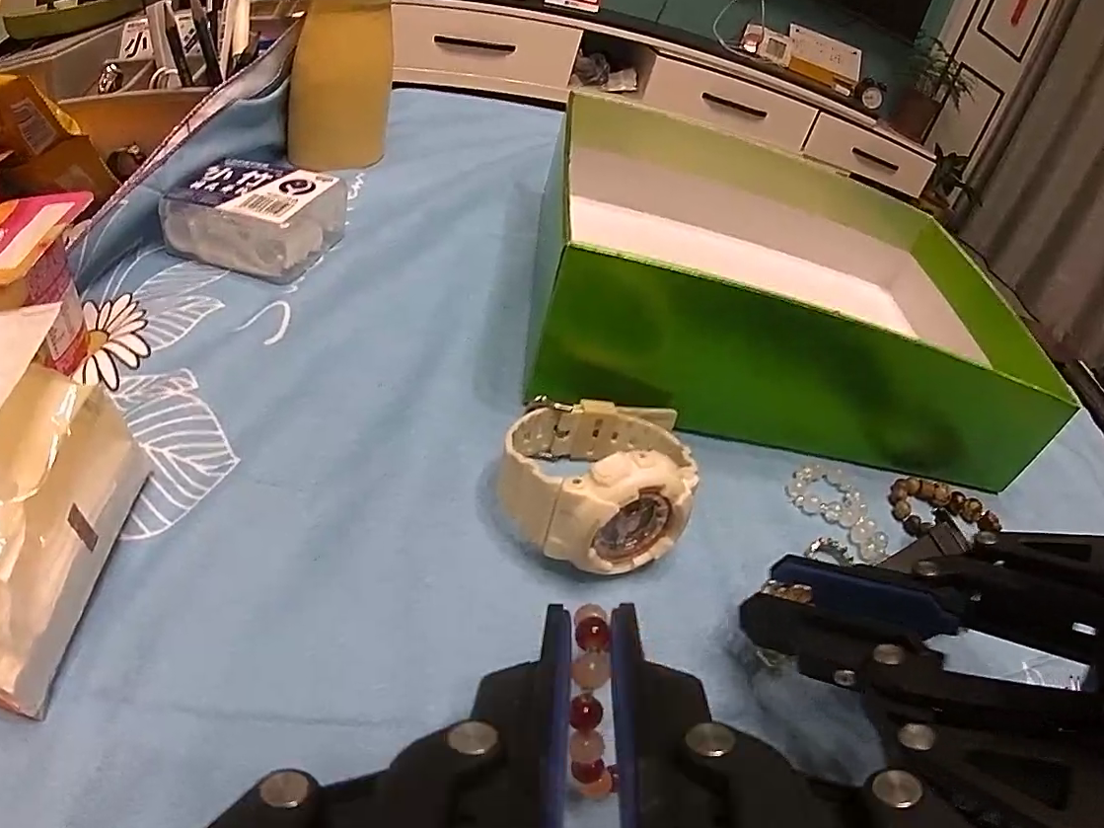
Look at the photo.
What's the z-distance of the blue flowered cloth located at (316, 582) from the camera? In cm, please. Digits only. 16.7
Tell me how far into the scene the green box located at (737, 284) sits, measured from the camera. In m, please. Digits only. 0.197
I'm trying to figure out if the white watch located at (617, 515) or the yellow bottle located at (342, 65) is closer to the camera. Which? white watch
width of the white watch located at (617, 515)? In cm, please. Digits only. 6.0
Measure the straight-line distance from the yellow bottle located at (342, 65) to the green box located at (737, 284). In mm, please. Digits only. 283
